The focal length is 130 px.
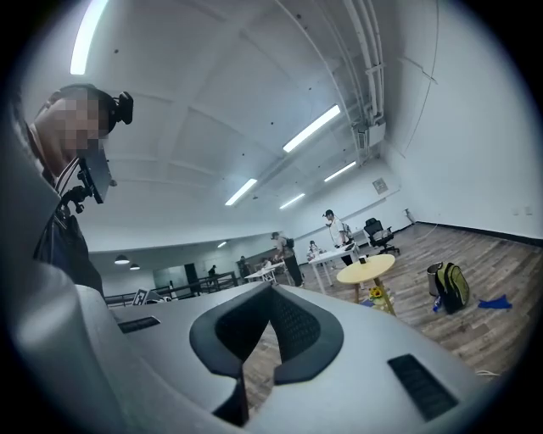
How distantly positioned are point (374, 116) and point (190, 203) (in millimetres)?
6640

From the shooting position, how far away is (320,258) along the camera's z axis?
2.831 meters

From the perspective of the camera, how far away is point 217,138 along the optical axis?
2984mm

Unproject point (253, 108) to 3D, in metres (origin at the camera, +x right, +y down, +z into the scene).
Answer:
(-0.416, -2.560, 2.480)

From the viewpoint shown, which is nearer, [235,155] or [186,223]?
[235,155]

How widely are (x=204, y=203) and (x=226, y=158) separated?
2.427 m

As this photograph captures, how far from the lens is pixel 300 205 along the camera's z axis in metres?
7.816

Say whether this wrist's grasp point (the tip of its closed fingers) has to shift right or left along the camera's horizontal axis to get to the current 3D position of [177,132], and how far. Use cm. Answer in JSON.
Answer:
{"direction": "left", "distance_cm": 224.8}

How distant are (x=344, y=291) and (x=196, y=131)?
514.6cm

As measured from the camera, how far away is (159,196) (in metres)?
3.810

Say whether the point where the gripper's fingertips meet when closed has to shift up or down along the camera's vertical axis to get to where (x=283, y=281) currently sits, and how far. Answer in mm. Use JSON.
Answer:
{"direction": "down", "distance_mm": 2842}

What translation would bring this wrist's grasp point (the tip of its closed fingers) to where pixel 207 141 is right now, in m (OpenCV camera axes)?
(-1.694, -2.066, 2.858)

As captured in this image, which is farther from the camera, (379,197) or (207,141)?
(379,197)

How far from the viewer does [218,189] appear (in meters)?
4.952

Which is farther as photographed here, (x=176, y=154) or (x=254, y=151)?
(x=254, y=151)

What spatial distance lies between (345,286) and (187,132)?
5.370 metres

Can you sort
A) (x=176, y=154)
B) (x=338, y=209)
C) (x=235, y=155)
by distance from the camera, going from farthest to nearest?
(x=338, y=209) > (x=235, y=155) > (x=176, y=154)

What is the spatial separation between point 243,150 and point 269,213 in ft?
16.136

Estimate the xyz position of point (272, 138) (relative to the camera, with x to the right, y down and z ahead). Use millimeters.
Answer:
(52, -2323, 3468)

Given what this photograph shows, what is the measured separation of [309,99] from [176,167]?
420.2 cm

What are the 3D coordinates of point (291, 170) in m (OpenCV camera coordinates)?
(0.841, -1.906, 5.099)

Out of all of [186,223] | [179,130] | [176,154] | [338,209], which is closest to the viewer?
[179,130]

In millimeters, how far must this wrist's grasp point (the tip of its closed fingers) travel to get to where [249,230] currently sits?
6539

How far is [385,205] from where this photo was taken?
491.9 centimetres

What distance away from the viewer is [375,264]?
46.29 inches

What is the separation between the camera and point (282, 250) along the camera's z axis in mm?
4532

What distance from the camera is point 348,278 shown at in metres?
1.195
